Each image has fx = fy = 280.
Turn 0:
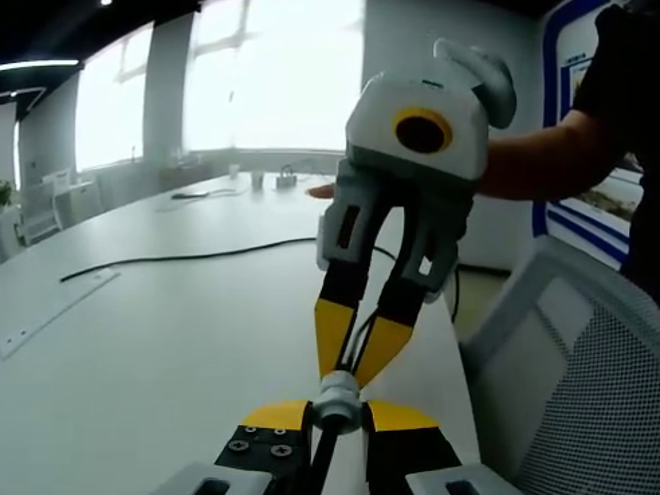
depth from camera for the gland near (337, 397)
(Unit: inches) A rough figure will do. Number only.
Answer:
4
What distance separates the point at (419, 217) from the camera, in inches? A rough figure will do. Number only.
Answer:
6
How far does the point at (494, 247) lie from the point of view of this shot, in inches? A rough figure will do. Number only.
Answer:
88
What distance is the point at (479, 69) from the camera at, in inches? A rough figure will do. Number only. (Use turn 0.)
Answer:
4
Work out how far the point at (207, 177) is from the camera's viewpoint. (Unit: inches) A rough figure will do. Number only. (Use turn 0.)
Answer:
102
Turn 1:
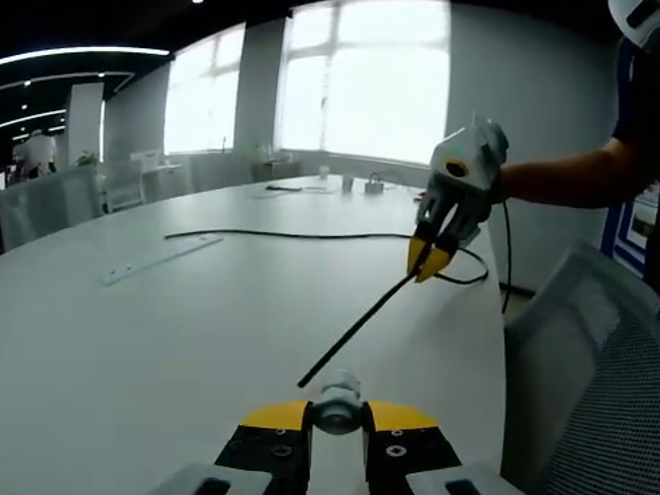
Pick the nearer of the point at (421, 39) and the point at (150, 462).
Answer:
point at (150, 462)
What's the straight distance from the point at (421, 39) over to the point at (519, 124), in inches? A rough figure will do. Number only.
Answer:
45
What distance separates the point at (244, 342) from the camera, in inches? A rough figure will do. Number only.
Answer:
11
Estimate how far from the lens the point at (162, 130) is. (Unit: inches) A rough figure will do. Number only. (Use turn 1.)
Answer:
154
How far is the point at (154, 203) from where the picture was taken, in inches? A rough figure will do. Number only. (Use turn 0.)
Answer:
40
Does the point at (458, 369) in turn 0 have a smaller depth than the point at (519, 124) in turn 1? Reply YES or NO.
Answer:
YES
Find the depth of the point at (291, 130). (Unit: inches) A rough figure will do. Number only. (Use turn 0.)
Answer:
92
